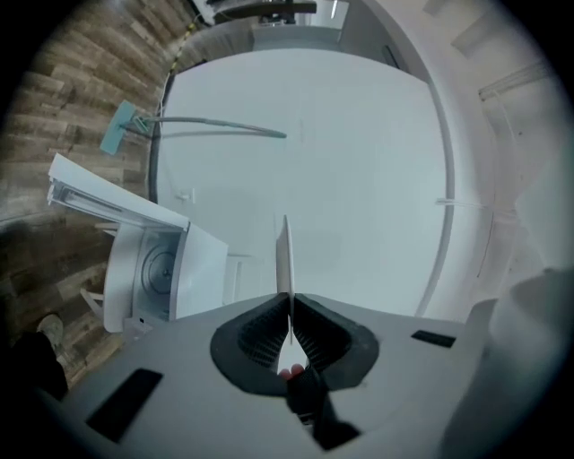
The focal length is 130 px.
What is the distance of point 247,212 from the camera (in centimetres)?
67.2

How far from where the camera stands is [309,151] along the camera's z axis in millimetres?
612

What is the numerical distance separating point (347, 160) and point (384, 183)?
0.244 metres

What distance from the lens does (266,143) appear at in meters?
0.610

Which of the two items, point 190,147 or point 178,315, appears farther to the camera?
point 190,147

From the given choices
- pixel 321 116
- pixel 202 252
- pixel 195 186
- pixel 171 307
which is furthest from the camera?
pixel 195 186

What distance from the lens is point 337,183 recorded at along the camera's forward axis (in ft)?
2.088

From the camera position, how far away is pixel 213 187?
65.2 centimetres

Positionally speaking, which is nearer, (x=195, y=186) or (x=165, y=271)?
(x=165, y=271)

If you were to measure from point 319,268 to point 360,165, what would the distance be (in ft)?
1.953

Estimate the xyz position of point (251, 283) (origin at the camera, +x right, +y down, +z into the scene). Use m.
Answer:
(-0.166, 0.260, 0.589)

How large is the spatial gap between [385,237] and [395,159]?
0.452 m

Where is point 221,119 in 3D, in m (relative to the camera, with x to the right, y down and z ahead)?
(-0.363, -0.592, 0.580)

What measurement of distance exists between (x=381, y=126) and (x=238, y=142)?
31.31 inches

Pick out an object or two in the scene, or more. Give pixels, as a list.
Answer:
- open microwave (152, 269)

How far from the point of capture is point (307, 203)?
660 mm

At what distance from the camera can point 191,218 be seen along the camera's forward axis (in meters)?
0.681

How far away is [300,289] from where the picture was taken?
74.9 cm
